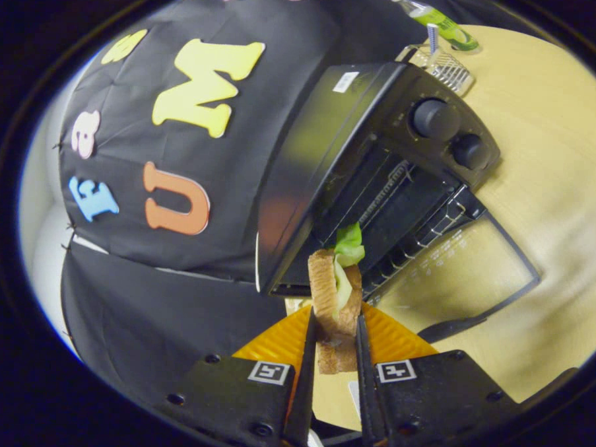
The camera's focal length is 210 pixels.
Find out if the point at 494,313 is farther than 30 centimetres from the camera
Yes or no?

no

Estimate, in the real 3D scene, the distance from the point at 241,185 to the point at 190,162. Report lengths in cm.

20.1 centimetres

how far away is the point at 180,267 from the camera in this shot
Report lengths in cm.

87.7 centimetres

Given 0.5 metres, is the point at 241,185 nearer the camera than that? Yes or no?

no

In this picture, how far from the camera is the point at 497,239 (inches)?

6.3 inches

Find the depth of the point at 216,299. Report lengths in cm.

88.6 centimetres

